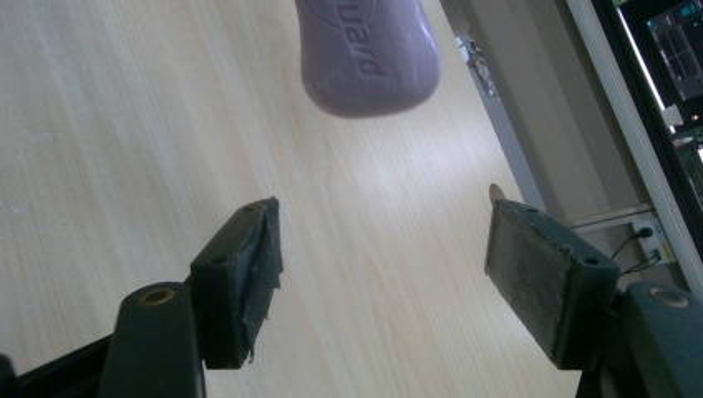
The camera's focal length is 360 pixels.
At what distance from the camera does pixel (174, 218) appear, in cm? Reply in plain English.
From the lens, pixel (174, 218) is about 17.6 centimetres away.
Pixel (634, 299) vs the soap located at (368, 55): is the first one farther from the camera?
No.
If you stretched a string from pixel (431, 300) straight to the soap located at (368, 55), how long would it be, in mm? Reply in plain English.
A string stretched from pixel (431, 300) to the soap located at (368, 55) would measure 235 millimetres.
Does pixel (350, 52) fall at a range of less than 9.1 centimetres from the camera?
No.
